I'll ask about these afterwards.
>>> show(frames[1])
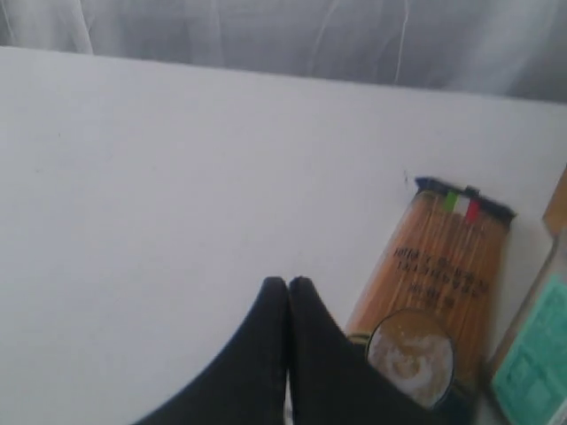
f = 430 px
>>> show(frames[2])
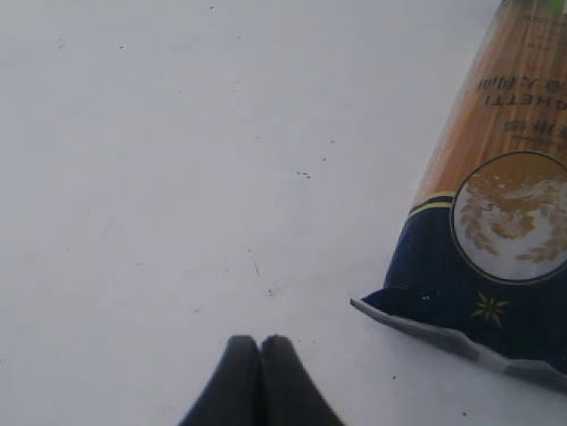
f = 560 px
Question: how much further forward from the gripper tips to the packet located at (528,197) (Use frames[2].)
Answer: About 13.6 centimeters

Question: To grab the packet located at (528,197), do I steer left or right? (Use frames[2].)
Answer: Right

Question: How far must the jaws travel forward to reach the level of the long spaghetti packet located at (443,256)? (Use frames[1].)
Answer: About 20.6 centimeters

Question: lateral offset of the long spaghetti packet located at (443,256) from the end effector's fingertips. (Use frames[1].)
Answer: Right 12.5 centimeters

